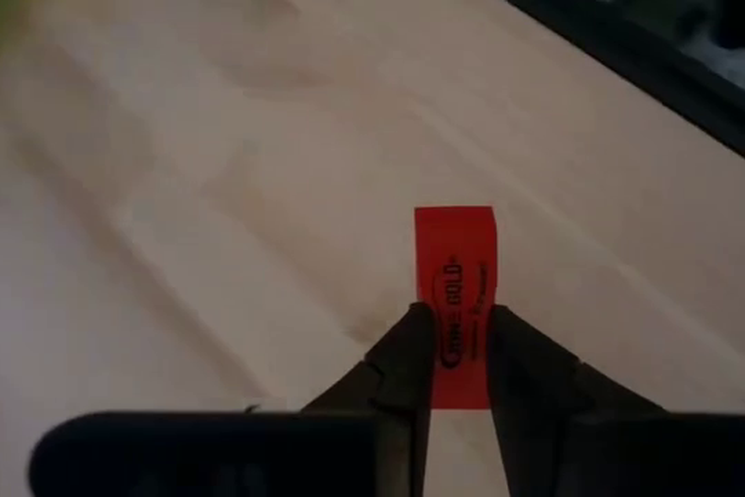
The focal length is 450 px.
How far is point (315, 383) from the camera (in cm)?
18.8
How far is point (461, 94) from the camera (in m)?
0.191
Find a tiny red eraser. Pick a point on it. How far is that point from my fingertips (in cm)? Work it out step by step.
Where the fingertips would meet: at (463, 331), depth ≈ 11.0 cm
Tiny red eraser: at (457, 262), depth ≈ 10.3 cm
Forward = object depth − fingertip depth = 10.3 − 11.0 = -0.7 cm
Right of the fingertips ≈ -0.2 cm
Down from the fingertips ≈ -1.7 cm
Distance = √(forward² + right² + down²) = √((-0.7)² + (-0.2)² + (-1.7)²) = 1.8 cm
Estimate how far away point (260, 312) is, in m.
0.197
